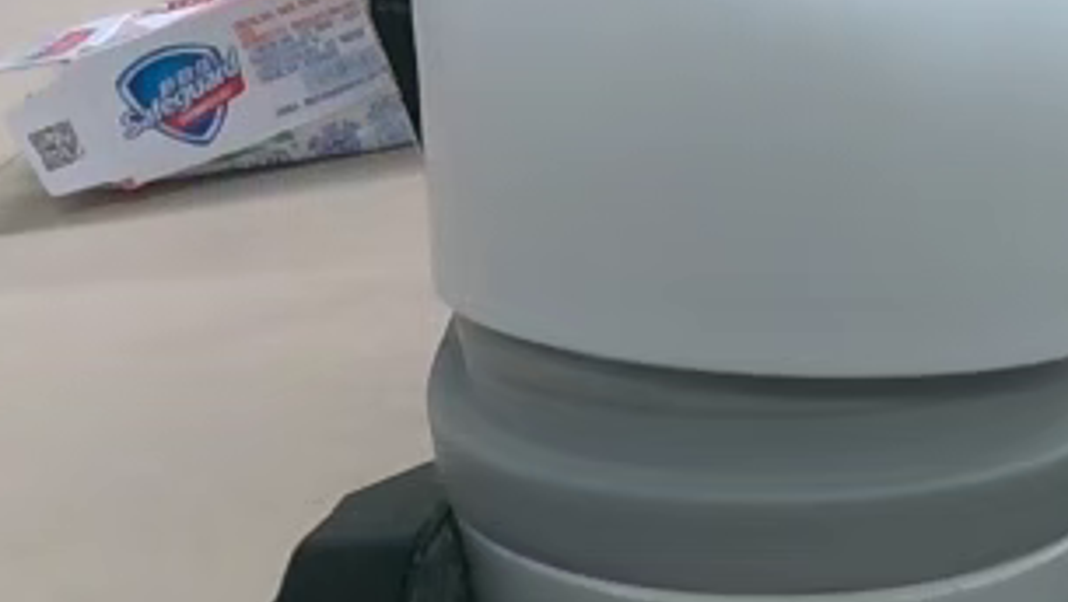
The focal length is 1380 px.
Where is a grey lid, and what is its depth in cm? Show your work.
Location: (614, 474)
Edge pixels: (774, 591), (783, 378)
Size in pixels = √((783 − 774)² + (591 − 378)²) = 213 px
Physical size ≈ 1.1 cm
Distance from the camera = focal length × physical size / size in pixels = 1380 × 1.1 / 213 = 7.1 cm
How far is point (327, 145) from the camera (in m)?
0.349
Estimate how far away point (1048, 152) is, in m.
0.063
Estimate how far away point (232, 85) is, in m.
0.334
